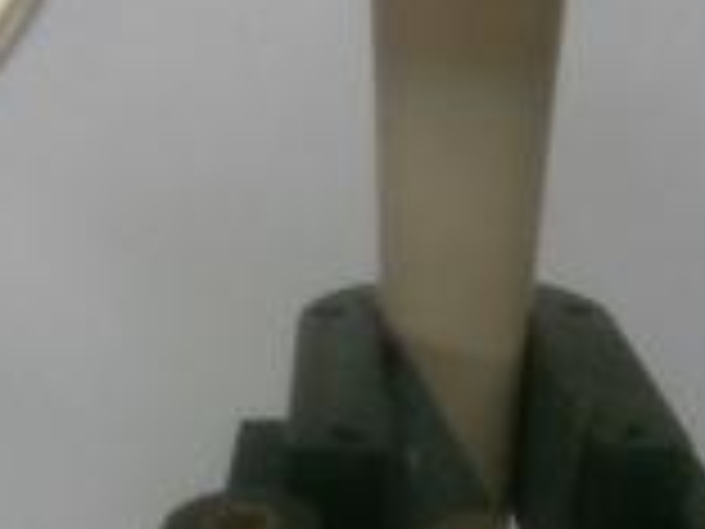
Which one is more distant from the lens: the surface at 472,119 or the surface at 151,332? Tell me briefly. Farther: the surface at 151,332
How far away does the surface at 594,42 sit from the point where this was shot? Tell me briefly. Roughly 7.8 inches.
The surface at 431,305 or the surface at 598,47: which one is nearer the camera? Tell me briefly. That's the surface at 431,305.
How far is the surface at 88,341 from me, looking through this camera? Tell me briefly. The surface at 88,341 sits about 7.4 inches away.
Need depth of the surface at 42,246 from the camera. Tell me briefly. Its depth is about 7.7 inches.
